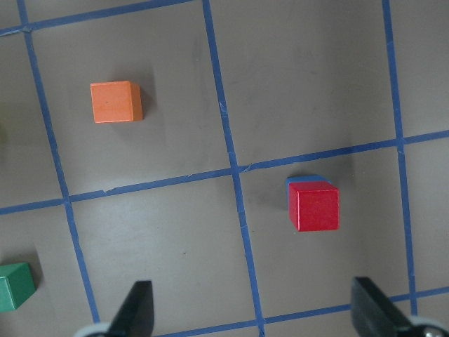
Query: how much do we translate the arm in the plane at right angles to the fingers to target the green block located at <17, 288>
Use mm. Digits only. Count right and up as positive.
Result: (-304, -141)
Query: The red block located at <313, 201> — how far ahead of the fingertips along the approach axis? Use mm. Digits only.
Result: 217
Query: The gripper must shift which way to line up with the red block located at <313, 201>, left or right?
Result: right
